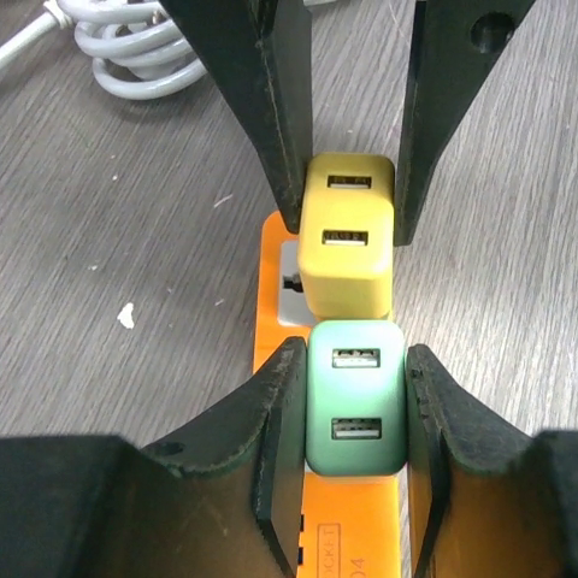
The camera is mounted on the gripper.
**Using a camera frame where z increases straight out from the lens, is the z value of the orange power strip at (270, 241) smaller than that of the green plug at (357, 399)?**
No.

**A person stands opposite the camera, facing it. Is 'reach left from the orange power strip at (270, 241)' the right advice for getting the green plug at (357, 399)?**
Yes.

**Suppose the photo is turned upside down. Does the orange power strip at (270, 241) end up nearer the top than the green plug at (357, 399)?**
No.

**If the photo were rotated 90 degrees clockwise, which would be further right: the green plug at (357, 399) or the orange power strip at (270, 241)?**
The orange power strip.

